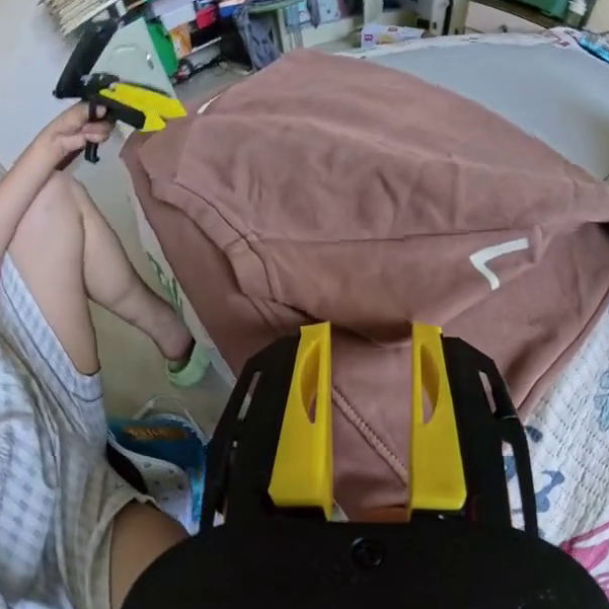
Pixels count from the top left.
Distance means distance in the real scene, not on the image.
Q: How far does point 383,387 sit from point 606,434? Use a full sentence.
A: As the crow flies, point 606,434 to point 383,387 is 20.2 centimetres.
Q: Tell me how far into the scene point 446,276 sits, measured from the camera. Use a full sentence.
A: In this image, the depth of point 446,276 is roughly 17.9 centimetres.
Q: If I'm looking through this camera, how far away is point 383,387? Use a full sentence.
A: Point 383,387 lies at roughly 16.6 centimetres from the camera.
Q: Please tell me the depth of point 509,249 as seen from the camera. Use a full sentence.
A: The depth of point 509,249 is 17.7 centimetres.
